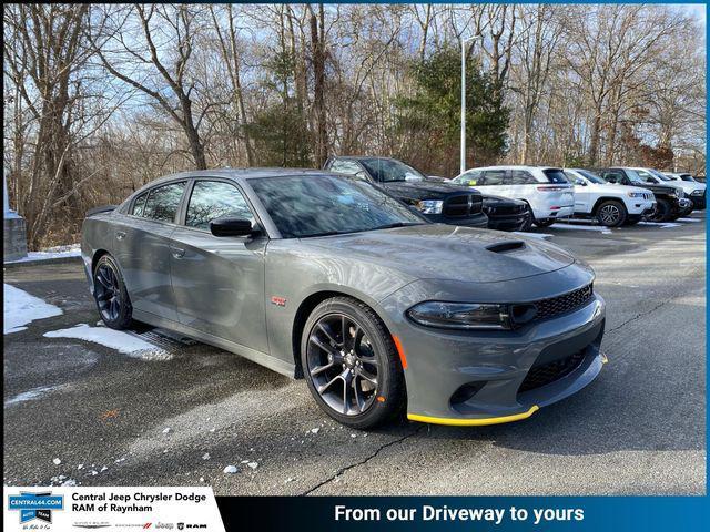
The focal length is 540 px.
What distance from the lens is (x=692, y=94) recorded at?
31297mm

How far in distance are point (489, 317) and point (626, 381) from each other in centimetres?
153

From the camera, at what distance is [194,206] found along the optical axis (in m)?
4.11

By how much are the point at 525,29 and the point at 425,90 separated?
1219cm

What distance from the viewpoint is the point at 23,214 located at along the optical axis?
13.0m

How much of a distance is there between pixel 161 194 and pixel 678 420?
407 cm

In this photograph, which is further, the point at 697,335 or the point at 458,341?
the point at 697,335

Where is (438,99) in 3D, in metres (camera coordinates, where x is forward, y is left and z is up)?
(25.11, -3.90, 7.77)

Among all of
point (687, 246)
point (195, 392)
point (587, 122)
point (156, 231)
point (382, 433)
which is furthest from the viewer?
point (587, 122)

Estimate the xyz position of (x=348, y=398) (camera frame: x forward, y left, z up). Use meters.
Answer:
(3.04, 0.03, -0.75)

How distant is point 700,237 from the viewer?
12.3 m

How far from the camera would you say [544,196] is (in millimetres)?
12836

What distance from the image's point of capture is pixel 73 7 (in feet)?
41.3

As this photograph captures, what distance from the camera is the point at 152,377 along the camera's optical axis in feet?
12.8

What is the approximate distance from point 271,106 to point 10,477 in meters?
19.3

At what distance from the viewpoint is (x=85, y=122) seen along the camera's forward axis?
46.3ft

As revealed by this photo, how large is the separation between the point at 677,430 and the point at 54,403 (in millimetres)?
3735

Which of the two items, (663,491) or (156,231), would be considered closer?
(663,491)

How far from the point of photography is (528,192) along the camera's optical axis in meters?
13.0

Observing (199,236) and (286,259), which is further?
(199,236)

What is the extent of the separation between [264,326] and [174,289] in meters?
1.06

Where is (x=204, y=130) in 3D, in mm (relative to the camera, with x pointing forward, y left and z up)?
(23406, 6521, 5896)

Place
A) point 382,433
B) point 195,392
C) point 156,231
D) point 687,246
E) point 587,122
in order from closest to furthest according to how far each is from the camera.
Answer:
1. point 382,433
2. point 195,392
3. point 156,231
4. point 687,246
5. point 587,122
